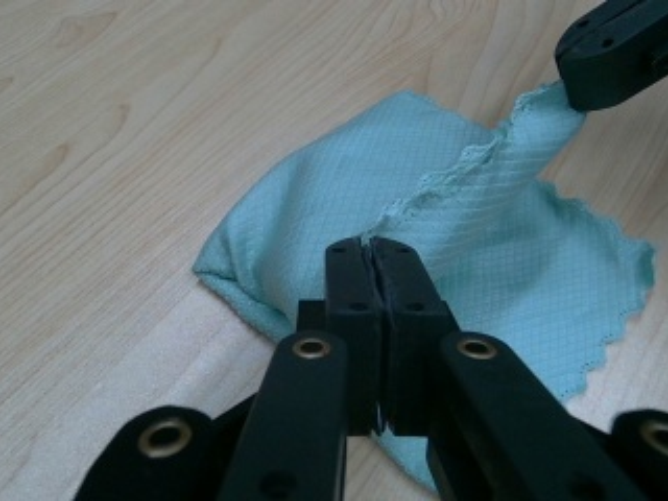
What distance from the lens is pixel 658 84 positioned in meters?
0.240

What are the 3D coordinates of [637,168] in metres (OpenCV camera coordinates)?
(0.138, -0.038, 0.208)

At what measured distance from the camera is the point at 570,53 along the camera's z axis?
132 mm

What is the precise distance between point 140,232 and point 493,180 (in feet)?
0.427

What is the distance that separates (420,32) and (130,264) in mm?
197

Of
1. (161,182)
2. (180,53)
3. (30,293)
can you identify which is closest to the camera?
(30,293)

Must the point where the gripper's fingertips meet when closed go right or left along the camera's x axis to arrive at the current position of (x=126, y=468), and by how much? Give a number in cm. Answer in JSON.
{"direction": "left", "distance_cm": 3.1}

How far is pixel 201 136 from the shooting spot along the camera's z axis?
0.203 m

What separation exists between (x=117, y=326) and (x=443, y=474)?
0.412 feet

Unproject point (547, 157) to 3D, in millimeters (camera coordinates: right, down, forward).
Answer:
(63, -27, 134)

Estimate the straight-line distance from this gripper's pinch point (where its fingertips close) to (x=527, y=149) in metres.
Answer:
0.060

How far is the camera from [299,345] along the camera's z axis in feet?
0.237

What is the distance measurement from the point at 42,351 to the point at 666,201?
25.4 centimetres

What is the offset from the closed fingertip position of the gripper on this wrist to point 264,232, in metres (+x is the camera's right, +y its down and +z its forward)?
(-0.029, -0.013, 0.034)

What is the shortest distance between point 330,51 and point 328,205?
0.146 meters

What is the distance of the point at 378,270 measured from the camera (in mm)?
92

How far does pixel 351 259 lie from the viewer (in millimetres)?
94

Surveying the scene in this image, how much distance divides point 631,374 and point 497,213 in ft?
0.268

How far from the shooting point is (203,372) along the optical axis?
14.9 centimetres

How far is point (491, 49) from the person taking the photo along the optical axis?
24.9cm

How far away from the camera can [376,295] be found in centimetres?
8.5

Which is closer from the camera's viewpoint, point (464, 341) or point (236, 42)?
point (464, 341)

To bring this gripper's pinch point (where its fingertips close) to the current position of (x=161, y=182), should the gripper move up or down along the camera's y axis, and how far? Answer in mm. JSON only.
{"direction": "up", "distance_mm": 36}

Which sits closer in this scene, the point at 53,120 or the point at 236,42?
the point at 53,120

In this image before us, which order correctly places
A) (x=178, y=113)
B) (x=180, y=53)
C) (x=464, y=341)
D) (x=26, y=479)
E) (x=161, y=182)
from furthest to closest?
(x=180, y=53) → (x=178, y=113) → (x=161, y=182) → (x=26, y=479) → (x=464, y=341)

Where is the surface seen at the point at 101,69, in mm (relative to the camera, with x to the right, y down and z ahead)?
(-117, -90, 222)

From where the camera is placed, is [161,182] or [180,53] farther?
[180,53]
